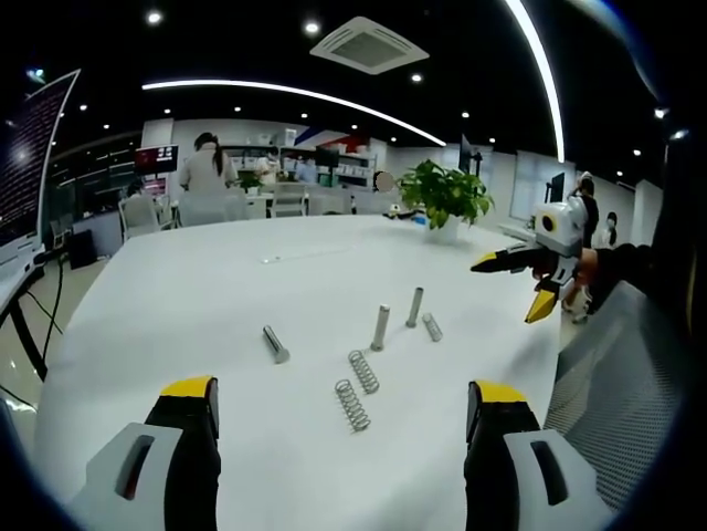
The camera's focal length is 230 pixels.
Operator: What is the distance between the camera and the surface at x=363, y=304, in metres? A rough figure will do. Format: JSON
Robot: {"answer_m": 0.4}
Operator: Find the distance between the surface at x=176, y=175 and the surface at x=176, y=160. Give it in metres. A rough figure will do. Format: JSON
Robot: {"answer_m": 2.5}
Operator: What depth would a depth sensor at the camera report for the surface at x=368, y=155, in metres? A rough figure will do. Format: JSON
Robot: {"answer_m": 6.0}
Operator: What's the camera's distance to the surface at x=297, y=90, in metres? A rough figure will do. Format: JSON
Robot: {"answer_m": 2.9}
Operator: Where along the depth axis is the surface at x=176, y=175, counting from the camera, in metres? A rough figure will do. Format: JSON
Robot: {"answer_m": 3.9}
